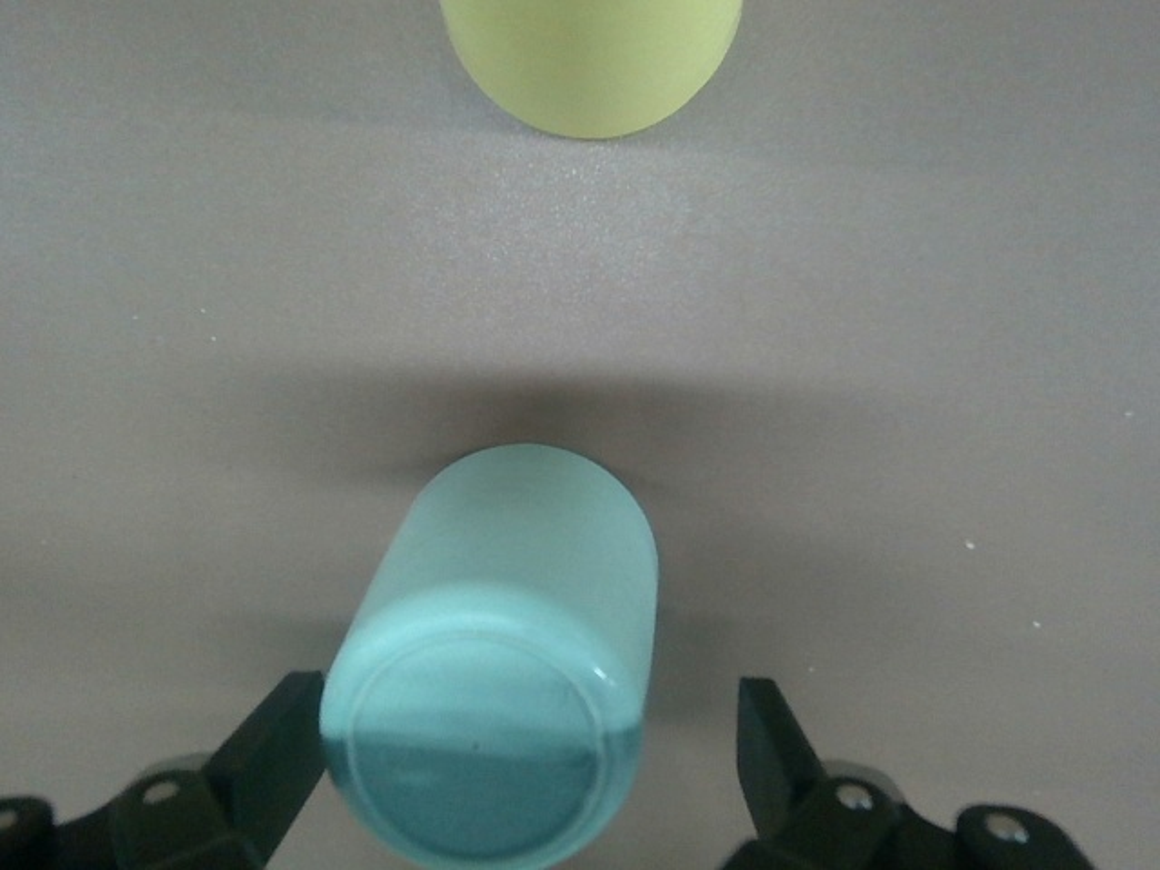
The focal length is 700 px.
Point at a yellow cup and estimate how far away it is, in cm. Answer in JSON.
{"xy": [589, 64], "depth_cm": 14.0}
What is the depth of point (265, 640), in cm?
20.4
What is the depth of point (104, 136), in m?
0.180
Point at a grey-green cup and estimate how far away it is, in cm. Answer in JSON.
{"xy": [499, 680], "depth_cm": 11.5}
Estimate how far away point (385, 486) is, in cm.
19.6
